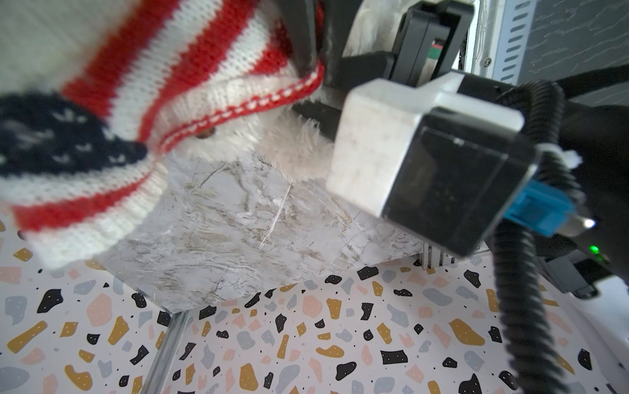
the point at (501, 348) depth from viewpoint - 17.3 in
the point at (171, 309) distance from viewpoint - 24.1 in
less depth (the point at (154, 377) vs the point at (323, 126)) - the point at (323, 126)
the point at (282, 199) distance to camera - 16.5 in
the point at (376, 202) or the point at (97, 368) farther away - the point at (97, 368)
